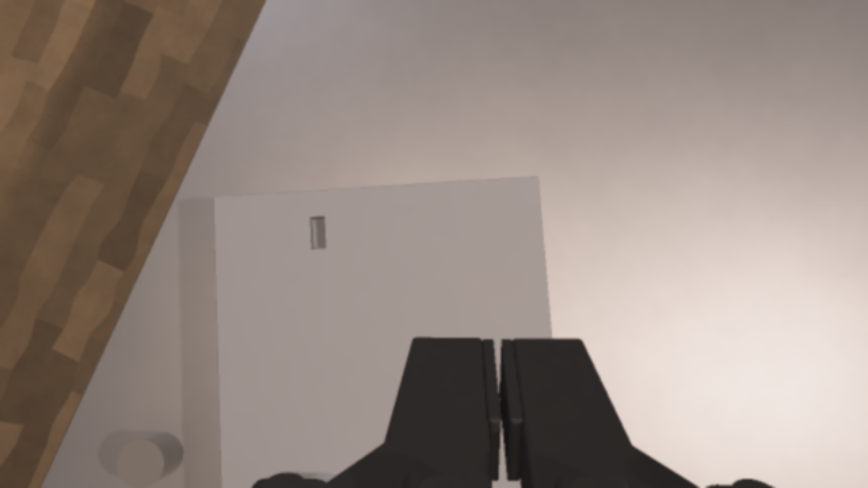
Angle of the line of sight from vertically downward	7°
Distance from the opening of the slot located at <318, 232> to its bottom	0.009 metres
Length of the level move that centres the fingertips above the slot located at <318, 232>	0.093 metres
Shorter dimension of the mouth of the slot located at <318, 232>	0.008 metres
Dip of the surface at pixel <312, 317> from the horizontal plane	0°
